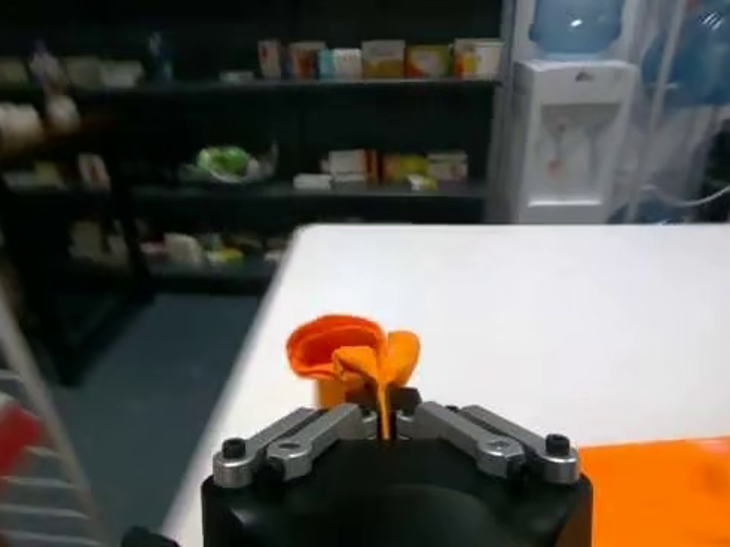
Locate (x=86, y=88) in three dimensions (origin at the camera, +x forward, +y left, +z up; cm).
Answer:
(171.8, 99.4, 66.0)

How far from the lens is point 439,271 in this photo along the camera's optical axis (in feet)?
1.85

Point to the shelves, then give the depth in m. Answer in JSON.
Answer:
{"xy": [323, 121], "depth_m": 1.911}

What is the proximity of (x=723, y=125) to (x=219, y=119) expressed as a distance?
73.73 inches

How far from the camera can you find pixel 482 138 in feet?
6.19

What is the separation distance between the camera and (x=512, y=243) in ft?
2.05

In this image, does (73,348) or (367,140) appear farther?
(367,140)

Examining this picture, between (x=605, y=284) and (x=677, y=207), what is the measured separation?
151.2 centimetres

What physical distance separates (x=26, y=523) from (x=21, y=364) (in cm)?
87.1

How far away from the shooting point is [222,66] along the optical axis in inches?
73.83

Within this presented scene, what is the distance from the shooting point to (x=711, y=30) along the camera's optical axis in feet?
4.63

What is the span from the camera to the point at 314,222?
2052mm

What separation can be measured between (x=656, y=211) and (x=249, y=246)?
1574 millimetres

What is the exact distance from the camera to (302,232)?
26.36 inches

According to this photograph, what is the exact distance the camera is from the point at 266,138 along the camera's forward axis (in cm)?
196.0

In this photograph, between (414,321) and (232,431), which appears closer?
(232,431)

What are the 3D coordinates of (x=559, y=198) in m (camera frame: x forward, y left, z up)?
(1.647, -0.652, 0.251)

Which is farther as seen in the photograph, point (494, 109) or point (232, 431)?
point (494, 109)
